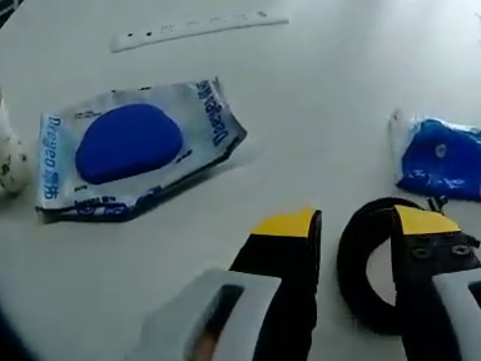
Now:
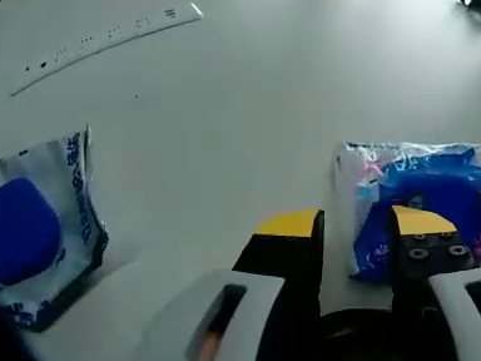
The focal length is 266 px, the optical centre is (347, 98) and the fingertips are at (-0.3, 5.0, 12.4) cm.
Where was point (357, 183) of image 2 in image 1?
[407, 127]
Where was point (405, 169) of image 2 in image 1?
[437, 123]
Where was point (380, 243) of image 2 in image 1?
[418, 168]
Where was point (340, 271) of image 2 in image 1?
[389, 180]
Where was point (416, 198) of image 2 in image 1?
[441, 145]
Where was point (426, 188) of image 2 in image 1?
[448, 140]
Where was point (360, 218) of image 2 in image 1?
[406, 145]
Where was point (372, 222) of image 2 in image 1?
[413, 150]
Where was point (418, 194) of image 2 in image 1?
[443, 143]
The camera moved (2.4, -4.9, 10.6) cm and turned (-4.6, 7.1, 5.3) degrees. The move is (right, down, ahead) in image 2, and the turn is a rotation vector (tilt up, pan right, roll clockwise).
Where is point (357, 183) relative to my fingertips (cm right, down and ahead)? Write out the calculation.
In image 1: (407, 127)
Lens distortion: small
Without the rotation = (407, 127) rotated by (4.6, -7.1, -5.3) degrees = (374, 101)
Disparity in y = 101 − 183 = -82 px
Pixels from centre = 101 − 98 = 3 px
Depth = (focal length × move down − pixels from centre × move ahead) ÷ disparity = (266 × (-4.9) − 3 × 10.6) ÷ (-82) = (-1303.4 − 31.8) ÷ (-82) = -1335.2 ÷ (-82) = 16.3 cm
Right of the camera ≈ 0.6 cm
Down from the camera ≈ 5.4 cm
Offset = (right, down, depth) − fingertips = (0.6, 5.4, 16.3) − (-0.3, 5.0, 12.4) = (0.9, 0.4, 3.9) cm
If I closed now, would that point be between the fingertips? no
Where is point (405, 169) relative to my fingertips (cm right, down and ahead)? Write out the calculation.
In image 1: (437, 123)
Lens distortion: small
Without the rotation = (437, 123) rotated by (4.6, -7.1, -5.3) degrees = (402, 94)
Disparity in y = 94 − 169 = -75 px
Pixels from centre = 94 − 98 = -4 px
Depth = (focal length × move down − pixels from centre × move ahead) ÷ disparity = (266 × (-4.9) − (-4) × 10.6) ÷ (-75) = (-1303.4 − (-42.4)) ÷ (-75) = -1261 ÷ (-75) = 16.8 cm
Right of the camera ≈ 3.8 cm
Down from the camera ≈ 4.7 cm
Offset = (right, down, depth) − fingertips = (3.8, 4.7, 16.8) − (-0.3, 5.0, 12.4) = (4.1, -0.3, 4.4) cm
If I closed now, would that point be between the fingertips? no
